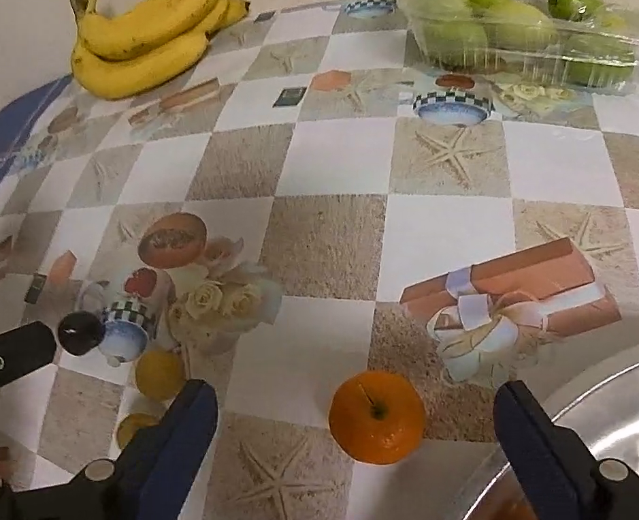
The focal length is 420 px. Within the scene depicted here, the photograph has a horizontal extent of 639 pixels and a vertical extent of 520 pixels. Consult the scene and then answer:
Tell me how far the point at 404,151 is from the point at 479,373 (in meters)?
0.133

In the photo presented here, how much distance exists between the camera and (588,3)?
0.763 ft

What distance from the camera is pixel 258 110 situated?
29.1 cm

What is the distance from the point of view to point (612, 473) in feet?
0.200

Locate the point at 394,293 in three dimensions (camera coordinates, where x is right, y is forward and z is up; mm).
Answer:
(35, 194, -16)

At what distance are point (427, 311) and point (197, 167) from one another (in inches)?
7.30

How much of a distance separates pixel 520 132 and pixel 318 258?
5.61 inches

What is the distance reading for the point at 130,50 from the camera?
334mm

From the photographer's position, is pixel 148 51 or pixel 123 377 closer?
pixel 123 377

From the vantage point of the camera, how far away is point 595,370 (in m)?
0.122

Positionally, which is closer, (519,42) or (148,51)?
(519,42)

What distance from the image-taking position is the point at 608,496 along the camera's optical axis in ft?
0.184

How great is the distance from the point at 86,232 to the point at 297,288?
0.184 meters

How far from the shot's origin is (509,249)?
188 millimetres

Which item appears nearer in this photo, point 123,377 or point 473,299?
point 473,299

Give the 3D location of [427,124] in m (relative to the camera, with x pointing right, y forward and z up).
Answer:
(0.065, 0.241, 0.084)

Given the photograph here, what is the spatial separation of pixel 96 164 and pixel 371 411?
312 millimetres

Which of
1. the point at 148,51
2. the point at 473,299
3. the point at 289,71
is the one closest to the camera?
the point at 473,299

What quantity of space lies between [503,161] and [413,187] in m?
0.055

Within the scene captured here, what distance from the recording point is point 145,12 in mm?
333

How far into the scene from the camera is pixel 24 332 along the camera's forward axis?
137mm

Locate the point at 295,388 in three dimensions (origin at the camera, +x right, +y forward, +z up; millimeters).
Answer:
(-11, 185, -58)

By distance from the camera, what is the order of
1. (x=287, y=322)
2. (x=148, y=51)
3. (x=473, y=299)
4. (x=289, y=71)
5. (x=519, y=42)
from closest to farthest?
(x=473, y=299)
(x=287, y=322)
(x=519, y=42)
(x=289, y=71)
(x=148, y=51)
